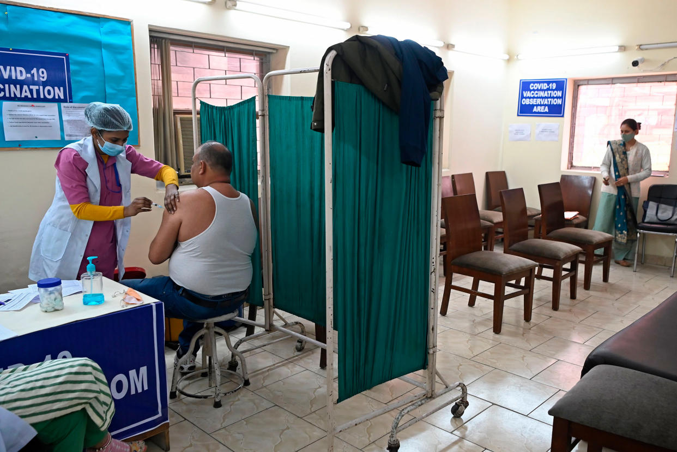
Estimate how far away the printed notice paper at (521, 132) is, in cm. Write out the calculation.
Edges: (508, 132), (530, 132)
Real size ≈ 28.3 cm
Size in pixels = 530 - 508 = 22 px
Focal length ≈ 530 px
Distance from the camera = focal length × real size / size in pixels = 530 × 28.3 / 22 = 681.8 cm
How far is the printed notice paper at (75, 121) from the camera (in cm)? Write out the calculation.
Edges: (75, 103), (75, 140)
Real size ≈ 22.9 cm
Size in pixels = 140 - 103 = 37 px
Distance from the camera = focal length × real size / size in pixels = 530 × 22.9 / 37 = 328.0 cm
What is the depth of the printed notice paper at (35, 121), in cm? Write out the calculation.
Edges: (2, 121), (59, 121)
Real size ≈ 33.3 cm
Size in pixels = 59 - 2 = 57 px
Distance from the camera = focal length × real size / size in pixels = 530 × 33.3 / 57 = 309.6 cm
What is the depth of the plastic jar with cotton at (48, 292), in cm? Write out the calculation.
Edges: (50, 277), (50, 312)
Real size ≈ 13.5 cm
Size in pixels = 312 - 277 = 35 px
Distance from the camera = focal length × real size / size in pixels = 530 × 13.5 / 35 = 204.4 cm
